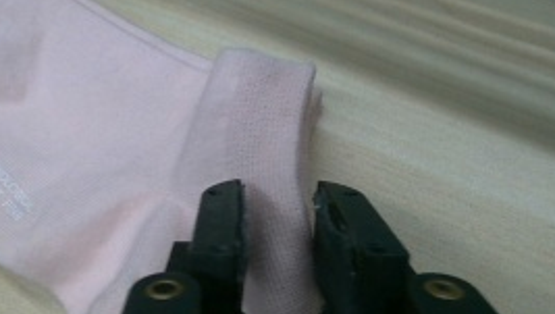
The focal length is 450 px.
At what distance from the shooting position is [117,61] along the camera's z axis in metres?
0.143

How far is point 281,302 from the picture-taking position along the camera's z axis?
0.089 meters

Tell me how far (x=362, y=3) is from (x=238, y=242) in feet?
0.341

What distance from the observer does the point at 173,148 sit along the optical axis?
0.119 meters

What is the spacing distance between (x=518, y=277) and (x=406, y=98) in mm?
55

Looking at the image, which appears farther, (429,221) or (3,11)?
(3,11)

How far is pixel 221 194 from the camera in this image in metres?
0.088

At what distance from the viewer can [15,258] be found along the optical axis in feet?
0.409

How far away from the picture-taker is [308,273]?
9.1cm

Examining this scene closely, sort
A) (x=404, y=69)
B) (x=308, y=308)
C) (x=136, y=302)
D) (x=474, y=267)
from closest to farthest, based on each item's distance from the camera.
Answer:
(x=136, y=302) → (x=308, y=308) → (x=474, y=267) → (x=404, y=69)

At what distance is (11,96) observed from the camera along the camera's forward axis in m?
0.144

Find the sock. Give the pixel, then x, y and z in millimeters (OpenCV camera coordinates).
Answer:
(30, 117), at (-79, -13, 139)

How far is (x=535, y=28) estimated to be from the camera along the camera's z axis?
0.138 m

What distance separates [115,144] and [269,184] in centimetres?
5.5

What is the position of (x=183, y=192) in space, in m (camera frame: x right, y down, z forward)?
(-0.022, 0.008, 0.105)

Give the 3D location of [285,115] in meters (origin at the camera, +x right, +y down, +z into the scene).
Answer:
(0.002, -0.009, 0.101)

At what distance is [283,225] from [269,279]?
11 millimetres

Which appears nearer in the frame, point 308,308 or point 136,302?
point 136,302
